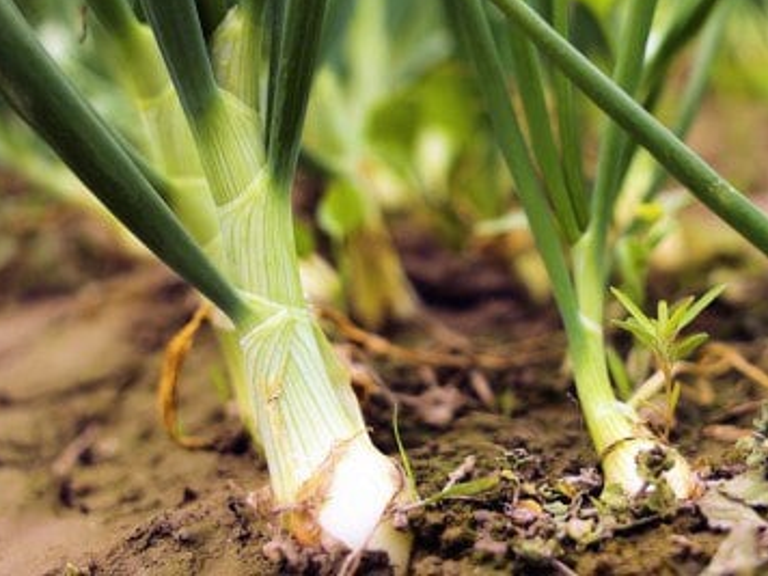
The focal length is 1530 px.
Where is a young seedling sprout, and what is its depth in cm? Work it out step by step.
Position in the image: (667, 335)
Edges: (665, 300), (672, 421)
Size in the image = sqrt((672 - 665)^2 + (421 - 300)^2) = 121 px
True size: about 3.3 cm
Distance = focal length * true size / size in the image = 1530 * 3.3 / 121 = 41.7 cm
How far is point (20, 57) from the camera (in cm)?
37.0
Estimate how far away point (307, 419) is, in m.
0.412
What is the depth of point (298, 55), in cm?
41.8
